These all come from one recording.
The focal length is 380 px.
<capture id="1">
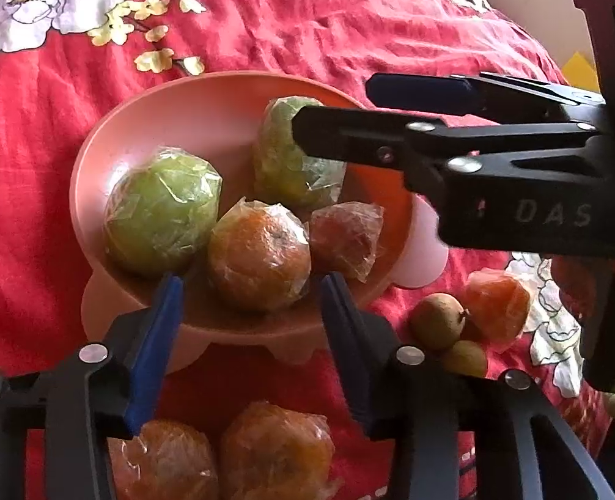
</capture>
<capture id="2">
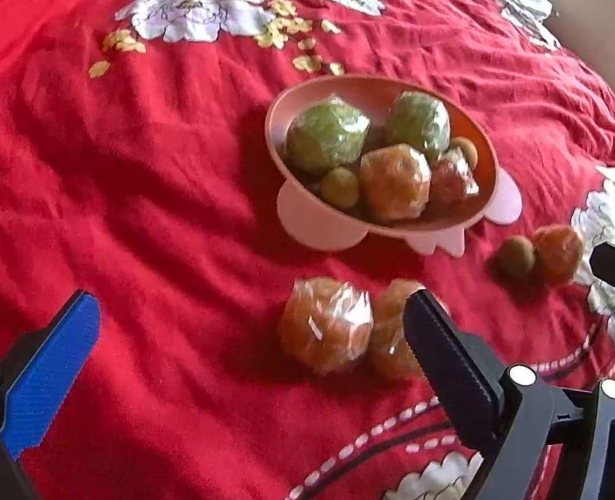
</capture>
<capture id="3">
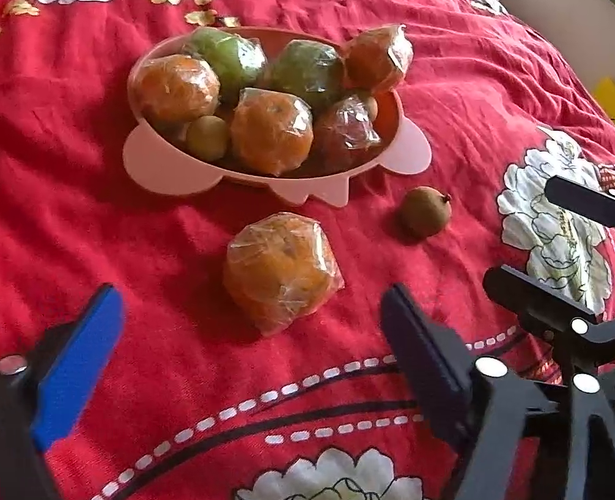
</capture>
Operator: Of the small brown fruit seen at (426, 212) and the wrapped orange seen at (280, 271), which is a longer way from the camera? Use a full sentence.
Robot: Of the small brown fruit seen at (426, 212) and the wrapped orange seen at (280, 271), the one farther from the camera is the small brown fruit.
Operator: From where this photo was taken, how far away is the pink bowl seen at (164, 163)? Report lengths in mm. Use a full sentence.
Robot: The camera's distance to the pink bowl seen at (164, 163) comes out to 148mm.
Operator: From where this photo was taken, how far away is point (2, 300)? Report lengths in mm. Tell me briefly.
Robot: The picture puts point (2, 300) at a depth of 109mm.
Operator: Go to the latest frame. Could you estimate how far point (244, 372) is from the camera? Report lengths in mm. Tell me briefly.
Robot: Point (244, 372) sits 135mm from the camera.
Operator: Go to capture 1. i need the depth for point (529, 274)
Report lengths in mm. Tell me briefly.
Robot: The depth of point (529, 274) is 205mm.
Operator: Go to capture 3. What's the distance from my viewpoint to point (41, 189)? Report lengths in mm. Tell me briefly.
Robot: The range from the camera to point (41, 189) is 135mm.
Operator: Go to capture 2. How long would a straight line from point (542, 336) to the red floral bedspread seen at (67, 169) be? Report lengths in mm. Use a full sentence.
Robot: A string stretched from point (542, 336) to the red floral bedspread seen at (67, 169) would measure 294mm.
